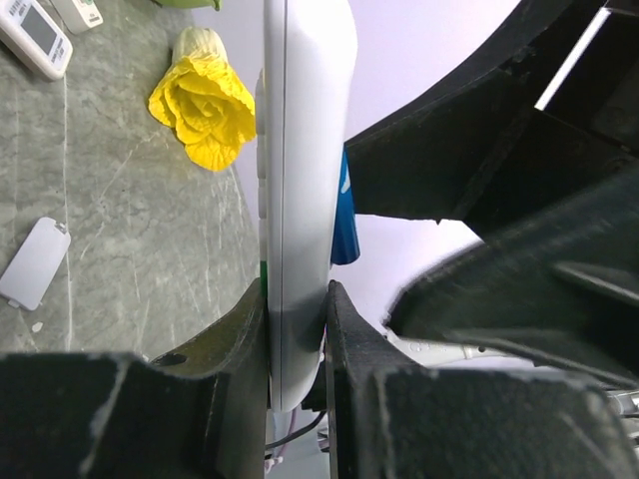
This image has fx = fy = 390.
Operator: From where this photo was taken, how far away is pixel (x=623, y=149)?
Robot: Somewhere near 4.6 in.
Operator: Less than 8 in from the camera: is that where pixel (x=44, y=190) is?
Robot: no
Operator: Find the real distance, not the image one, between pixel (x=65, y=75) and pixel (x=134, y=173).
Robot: My estimate is 4.0 in.
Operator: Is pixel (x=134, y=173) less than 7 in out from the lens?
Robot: no
